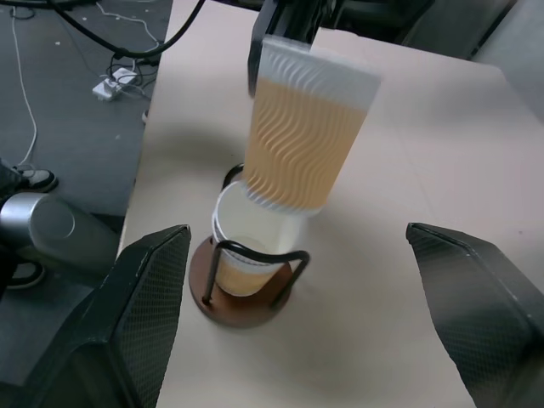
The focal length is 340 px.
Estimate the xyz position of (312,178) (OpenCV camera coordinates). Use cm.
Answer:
(2.5, -1.5, 19.0)

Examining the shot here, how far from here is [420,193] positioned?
0.45 metres

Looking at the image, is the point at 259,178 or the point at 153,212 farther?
the point at 153,212

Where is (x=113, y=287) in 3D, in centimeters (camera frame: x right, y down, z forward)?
(-3.0, 1.6, 6.5)

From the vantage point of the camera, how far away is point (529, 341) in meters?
0.06

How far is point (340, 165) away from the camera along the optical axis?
0.639 feet

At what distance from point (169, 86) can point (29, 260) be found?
284mm

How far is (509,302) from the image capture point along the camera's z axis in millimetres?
63

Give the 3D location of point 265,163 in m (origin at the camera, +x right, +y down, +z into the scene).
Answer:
(-0.001, -0.023, 0.190)

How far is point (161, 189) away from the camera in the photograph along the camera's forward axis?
0.36m

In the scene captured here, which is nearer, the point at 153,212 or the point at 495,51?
the point at 153,212

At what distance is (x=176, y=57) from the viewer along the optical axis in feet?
1.60

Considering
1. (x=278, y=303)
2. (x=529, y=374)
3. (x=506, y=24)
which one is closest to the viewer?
(x=529, y=374)

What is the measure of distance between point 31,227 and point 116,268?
0.41 meters

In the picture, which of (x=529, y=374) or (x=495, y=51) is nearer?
(x=529, y=374)

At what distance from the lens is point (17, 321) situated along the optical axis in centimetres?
95.6

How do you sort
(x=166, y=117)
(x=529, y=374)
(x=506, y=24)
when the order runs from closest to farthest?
(x=529, y=374)
(x=166, y=117)
(x=506, y=24)

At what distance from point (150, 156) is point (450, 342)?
358 millimetres

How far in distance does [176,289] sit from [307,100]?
114 mm

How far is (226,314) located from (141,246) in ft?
0.75

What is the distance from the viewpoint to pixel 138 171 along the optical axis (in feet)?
1.20

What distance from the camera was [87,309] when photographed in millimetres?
61

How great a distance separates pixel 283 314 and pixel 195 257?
0.10m
